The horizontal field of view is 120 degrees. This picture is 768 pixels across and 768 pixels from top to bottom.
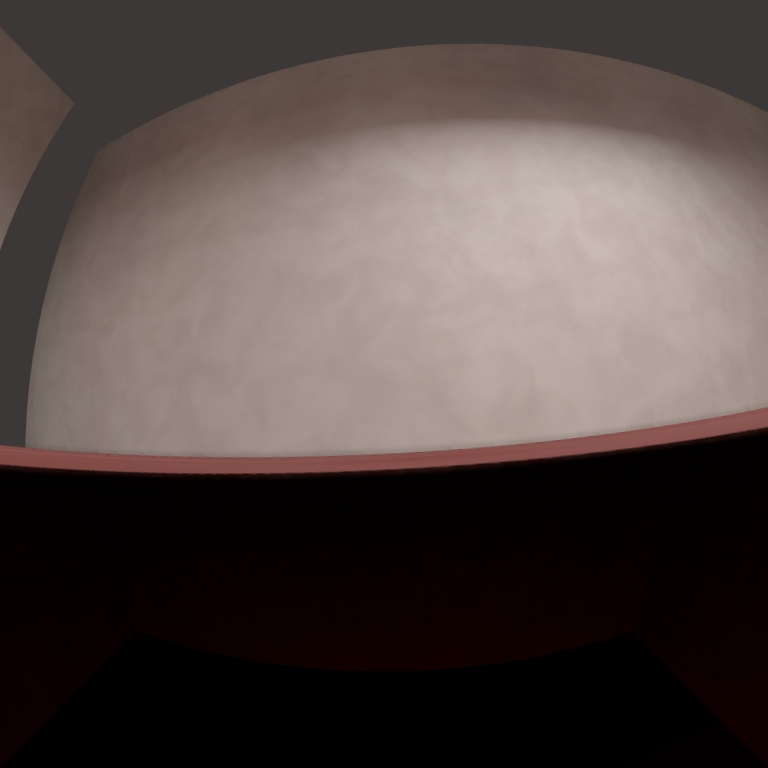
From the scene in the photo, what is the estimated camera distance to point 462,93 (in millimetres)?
2514

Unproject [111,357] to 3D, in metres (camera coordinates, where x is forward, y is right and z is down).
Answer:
(2.492, -2.302, -0.224)

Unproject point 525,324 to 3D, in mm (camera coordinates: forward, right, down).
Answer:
(2075, 853, -359)

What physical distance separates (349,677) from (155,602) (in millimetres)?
75

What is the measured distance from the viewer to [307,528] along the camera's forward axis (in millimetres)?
236

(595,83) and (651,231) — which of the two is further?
(595,83)

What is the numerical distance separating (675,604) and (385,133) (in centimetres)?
322.5

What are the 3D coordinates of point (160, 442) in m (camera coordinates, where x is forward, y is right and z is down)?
(2.275, -1.609, 0.421)

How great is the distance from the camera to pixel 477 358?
2.080 metres

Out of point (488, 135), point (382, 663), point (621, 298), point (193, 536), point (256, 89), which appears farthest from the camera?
point (256, 89)

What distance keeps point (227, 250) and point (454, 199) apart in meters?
1.713

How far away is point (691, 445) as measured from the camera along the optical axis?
57.3 centimetres

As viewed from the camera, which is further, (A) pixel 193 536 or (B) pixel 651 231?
(B) pixel 651 231

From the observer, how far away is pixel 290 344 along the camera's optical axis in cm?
225.8

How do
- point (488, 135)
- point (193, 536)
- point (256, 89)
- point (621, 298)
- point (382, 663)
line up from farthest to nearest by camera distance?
point (256, 89) → point (488, 135) → point (621, 298) → point (193, 536) → point (382, 663)

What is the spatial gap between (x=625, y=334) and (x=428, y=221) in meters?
1.500

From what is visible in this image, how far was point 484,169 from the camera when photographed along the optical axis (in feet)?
7.608

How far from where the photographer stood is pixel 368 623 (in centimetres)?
9.1

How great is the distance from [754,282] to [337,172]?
3.608 metres

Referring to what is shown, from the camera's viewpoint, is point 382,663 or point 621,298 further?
point 621,298

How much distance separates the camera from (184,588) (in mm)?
108

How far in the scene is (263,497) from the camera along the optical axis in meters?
0.423

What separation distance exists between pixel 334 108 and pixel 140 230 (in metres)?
2.136
